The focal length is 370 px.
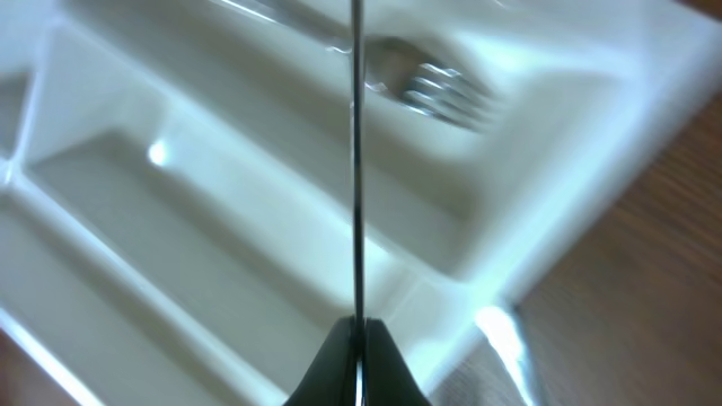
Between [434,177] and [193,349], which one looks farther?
[193,349]

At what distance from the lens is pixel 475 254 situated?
15.4 centimetres

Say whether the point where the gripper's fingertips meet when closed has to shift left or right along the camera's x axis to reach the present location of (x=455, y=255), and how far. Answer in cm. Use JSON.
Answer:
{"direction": "right", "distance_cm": 4.3}

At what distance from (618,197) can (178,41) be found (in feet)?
0.83

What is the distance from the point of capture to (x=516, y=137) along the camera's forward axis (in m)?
0.17

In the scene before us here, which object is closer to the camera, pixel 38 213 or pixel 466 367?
pixel 466 367

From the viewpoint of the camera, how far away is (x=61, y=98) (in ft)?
0.70

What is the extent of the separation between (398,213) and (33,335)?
260mm

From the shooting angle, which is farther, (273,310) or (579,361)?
(273,310)

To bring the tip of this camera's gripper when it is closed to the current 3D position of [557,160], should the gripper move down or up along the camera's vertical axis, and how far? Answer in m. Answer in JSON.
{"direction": "up", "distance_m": 0.050}

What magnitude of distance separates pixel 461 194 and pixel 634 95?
3.19 inches

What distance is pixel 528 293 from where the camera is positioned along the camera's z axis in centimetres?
18.5

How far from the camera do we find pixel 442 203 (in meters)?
0.19

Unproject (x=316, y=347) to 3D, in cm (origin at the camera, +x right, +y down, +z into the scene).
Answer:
(-2.5, 8.7, 21.7)

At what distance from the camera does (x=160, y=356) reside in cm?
26.8

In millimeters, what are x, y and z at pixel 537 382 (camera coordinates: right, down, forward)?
(95, 95, 191)

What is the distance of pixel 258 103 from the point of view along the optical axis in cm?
21.3

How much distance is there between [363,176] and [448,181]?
1.75 inches

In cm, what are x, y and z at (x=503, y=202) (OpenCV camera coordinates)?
(6.3, 0.0, 15.8)

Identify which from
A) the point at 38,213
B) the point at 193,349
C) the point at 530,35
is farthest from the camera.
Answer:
the point at 38,213

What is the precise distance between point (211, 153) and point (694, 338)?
27.1cm

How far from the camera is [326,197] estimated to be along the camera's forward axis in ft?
0.69

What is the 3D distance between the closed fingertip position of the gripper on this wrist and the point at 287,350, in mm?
132

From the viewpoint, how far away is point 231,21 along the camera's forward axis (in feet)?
0.68

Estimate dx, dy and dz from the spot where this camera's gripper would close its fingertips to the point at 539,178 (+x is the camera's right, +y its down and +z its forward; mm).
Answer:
(70, -44, 45)

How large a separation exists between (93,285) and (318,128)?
0.23 meters

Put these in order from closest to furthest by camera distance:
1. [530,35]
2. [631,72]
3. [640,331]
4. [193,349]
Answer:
[631,72]
[530,35]
[640,331]
[193,349]
